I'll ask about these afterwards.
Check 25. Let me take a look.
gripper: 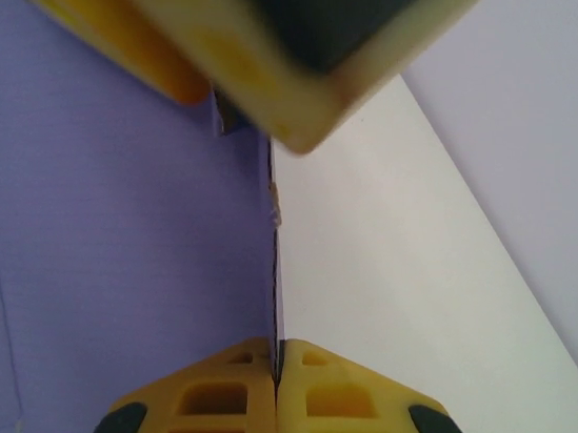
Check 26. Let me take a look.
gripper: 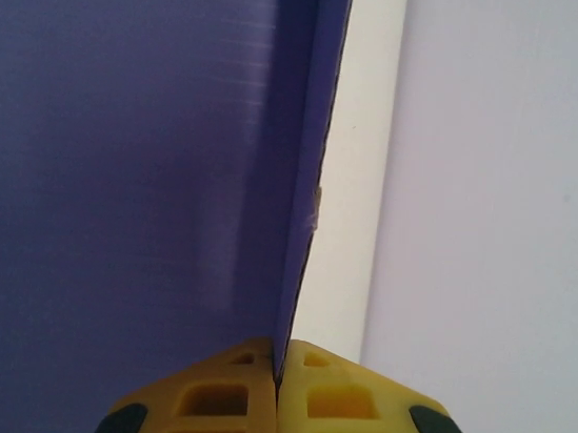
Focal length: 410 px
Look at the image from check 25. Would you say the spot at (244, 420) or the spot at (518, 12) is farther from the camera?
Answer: Comparing the spot at (518, 12) and the spot at (244, 420), the more distant object is the spot at (518, 12).
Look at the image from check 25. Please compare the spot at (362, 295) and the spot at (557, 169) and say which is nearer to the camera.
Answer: Between the spot at (362, 295) and the spot at (557, 169), the one closer to the camera is the spot at (362, 295).
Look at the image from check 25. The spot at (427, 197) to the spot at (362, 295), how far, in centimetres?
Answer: The direct distance between the spot at (427, 197) and the spot at (362, 295) works out to 14.6 cm.
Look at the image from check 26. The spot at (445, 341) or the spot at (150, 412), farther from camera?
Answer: For the spot at (445, 341) versus the spot at (150, 412), the deeper object is the spot at (445, 341).
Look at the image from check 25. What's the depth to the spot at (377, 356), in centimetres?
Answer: The distance from the camera to the spot at (377, 356) is 28.9 cm.
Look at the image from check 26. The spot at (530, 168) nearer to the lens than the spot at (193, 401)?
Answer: no
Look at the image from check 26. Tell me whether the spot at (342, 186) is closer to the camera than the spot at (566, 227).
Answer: yes
